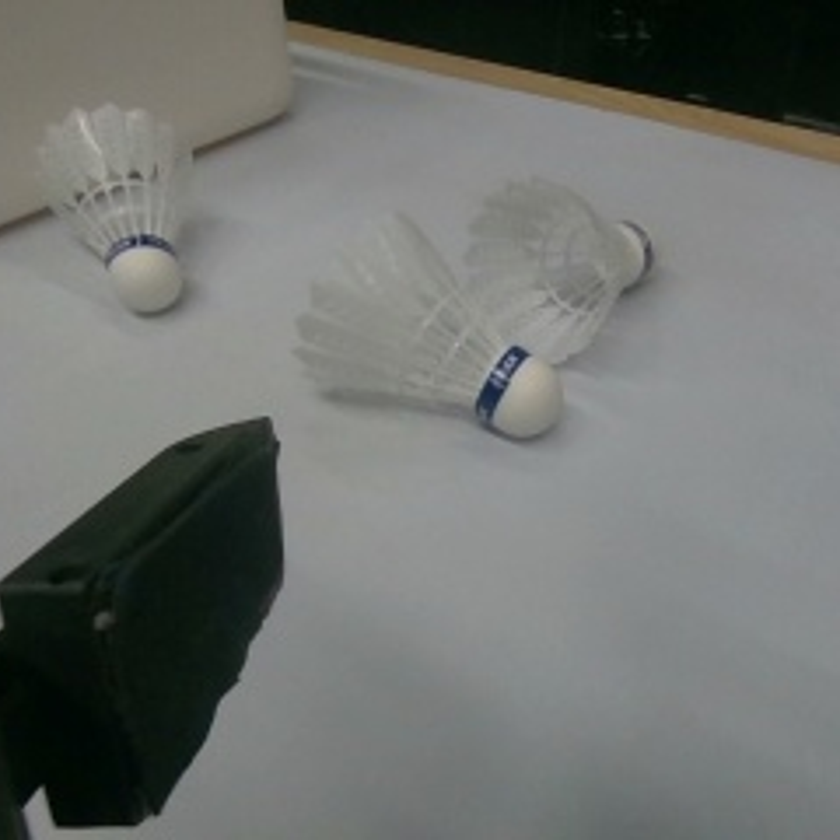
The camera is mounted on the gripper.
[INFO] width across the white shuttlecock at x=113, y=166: 5.7 cm
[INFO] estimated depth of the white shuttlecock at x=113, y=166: 29.5 cm
